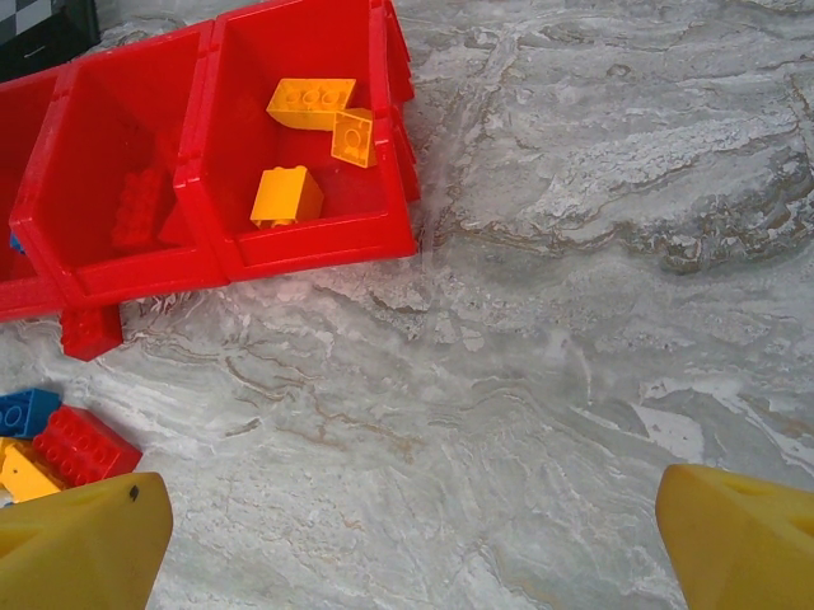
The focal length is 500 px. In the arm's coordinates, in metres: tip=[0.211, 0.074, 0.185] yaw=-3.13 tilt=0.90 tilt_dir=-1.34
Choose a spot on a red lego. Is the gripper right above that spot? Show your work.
Red lego: at (89, 454)
Where the gripper would land: (507, 515)
Gap right in the picture ≈ -0.246 m
Gap up in the picture ≈ 0.038 m
Picture right, in the arm's axes = (cos(yaw), sin(yaw)) = (cos(-3.13), sin(-3.13)) = (-1.000, -0.012)
Picture up, in the arm's axes = (-sin(yaw), cos(yaw)) = (0.012, -1.000)
Move = gap right · picture right + gap up · picture up = -0.246 · (-1.000, -0.012) + 0.038 · (0.012, -1.000) = (0.246, -0.035) m
New position = tip + move = (0.211, 0.074) + (0.246, -0.035) = (0.457, 0.039) m
Length of the move = √(0.246² + (-0.035)²) = 0.248 m
Lined up (within 0.02 m)? 0.248 ≥ 0.02, so no
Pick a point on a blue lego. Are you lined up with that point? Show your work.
Blue lego: at (27, 409)
Where the gripper would land: (507, 515)
Gap right in the picture ≈ -0.303 m
Gap up in the picture ≈ 0.069 m
Picture right, in the arm's axes = (cos(yaw), sin(yaw)) = (cos(-3.13), sin(-3.13)) = (-1.000, -0.012)
Picture up, in the arm's axes = (-sin(yaw), cos(yaw)) = (0.012, -1.000)
Move = gap right · picture right + gap up · picture up = -0.303 · (-1.000, -0.012) + 0.069 · (0.012, -1.000) = (0.304, -0.065) m
New position = tip + move = (0.211, 0.074) + (0.304, -0.065) = (0.515, 0.009) m
Length of the move = √(0.304² + (-0.065)²) = 0.311 m
Lined up (within 0.02 m)? 0.311 ≥ 0.02, so no
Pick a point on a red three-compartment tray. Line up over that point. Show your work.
Red three-compartment tray: at (136, 146)
Where the gripper would land: (507, 515)
Gap right in the picture ≈ -0.260 m
Gap up in the picture ≈ 0.272 m
Picture right, in the arm's axes = (cos(yaw), sin(yaw)) = (cos(-3.13), sin(-3.13)) = (-1.000, -0.012)
Picture up, in the arm's axes = (-sin(yaw), cos(yaw)) = (0.012, -1.000)
Move = gap right · picture right + gap up · picture up = -0.260 · (-1.000, -0.012) + 0.272 · (0.012, -1.000) = (0.263, -0.269) m
New position = tip + move = (0.211, 0.074) + (0.263, -0.269) = (0.474, -0.195) m
Length of the move = √(0.263² + (-0.269)²) = 0.376 m
Lined up already (within 0.02 m)? 0.376 ≥ 0.02, so no
